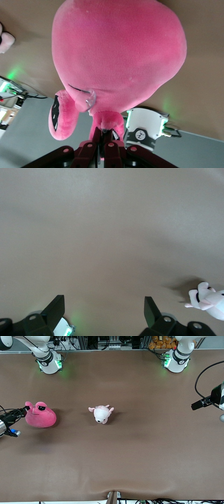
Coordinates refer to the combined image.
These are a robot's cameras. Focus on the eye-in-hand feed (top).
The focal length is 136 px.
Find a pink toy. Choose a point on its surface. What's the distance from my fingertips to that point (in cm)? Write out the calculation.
Where the fingertips would meet: at (103, 133), depth ≈ 16.4 cm
Pink toy: at (119, 59), depth ≈ 13.9 cm
Ahead = object depth - fingertip depth = 13.9 - 16.4 = -2.5 cm
Right of the fingertips ≈ 1.7 cm
Down from the fingertips ≈ -8.5 cm
Total distance = √(ahead² + right² + down²) = √((-2.5)² + 1.7² + (-8.5)²) = 9.0 cm
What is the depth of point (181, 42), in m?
0.152
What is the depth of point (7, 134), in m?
1.690
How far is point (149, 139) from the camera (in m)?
0.531
